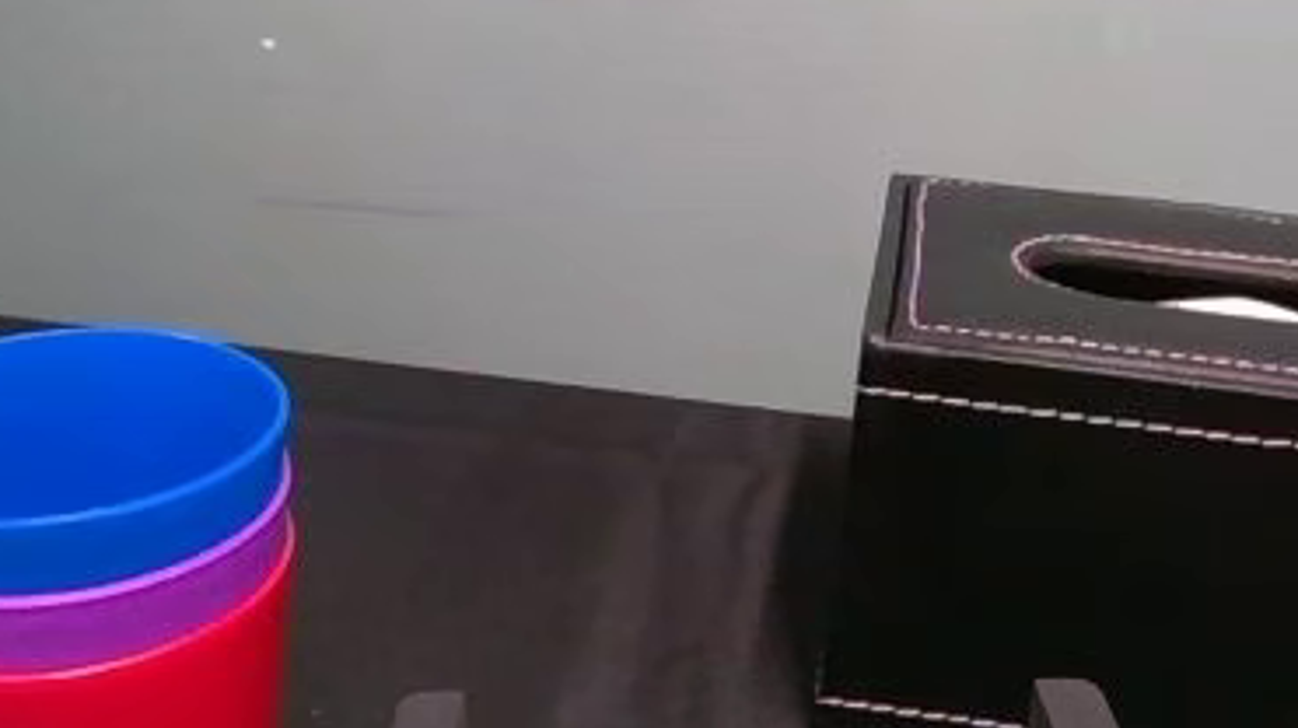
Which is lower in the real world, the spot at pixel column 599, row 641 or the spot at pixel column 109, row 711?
The spot at pixel column 599, row 641.
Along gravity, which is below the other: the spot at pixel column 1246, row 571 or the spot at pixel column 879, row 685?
The spot at pixel column 879, row 685.
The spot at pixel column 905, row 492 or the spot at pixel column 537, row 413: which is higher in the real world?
The spot at pixel column 905, row 492.
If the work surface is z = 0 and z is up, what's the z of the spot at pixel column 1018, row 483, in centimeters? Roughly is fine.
7 centimeters.
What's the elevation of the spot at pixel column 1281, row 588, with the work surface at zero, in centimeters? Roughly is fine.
6 centimeters.
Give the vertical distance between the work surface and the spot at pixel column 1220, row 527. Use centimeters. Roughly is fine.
7 centimeters.
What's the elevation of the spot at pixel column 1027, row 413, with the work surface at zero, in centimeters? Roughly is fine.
9 centimeters.
